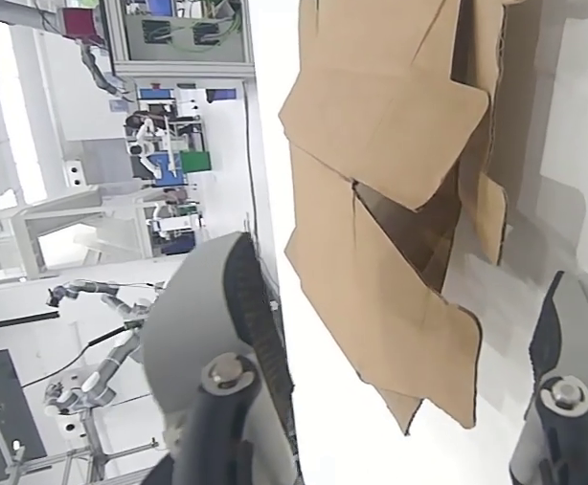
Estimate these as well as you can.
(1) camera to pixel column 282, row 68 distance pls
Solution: 0.397 metres
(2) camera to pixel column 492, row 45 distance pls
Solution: 0.112 metres
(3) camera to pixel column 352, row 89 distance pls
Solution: 0.174 metres
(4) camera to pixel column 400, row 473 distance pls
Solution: 0.273 metres
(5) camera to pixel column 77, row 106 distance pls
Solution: 6.776 metres
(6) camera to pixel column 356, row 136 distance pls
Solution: 0.156 metres
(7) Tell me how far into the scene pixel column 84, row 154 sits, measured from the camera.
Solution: 7.128 metres
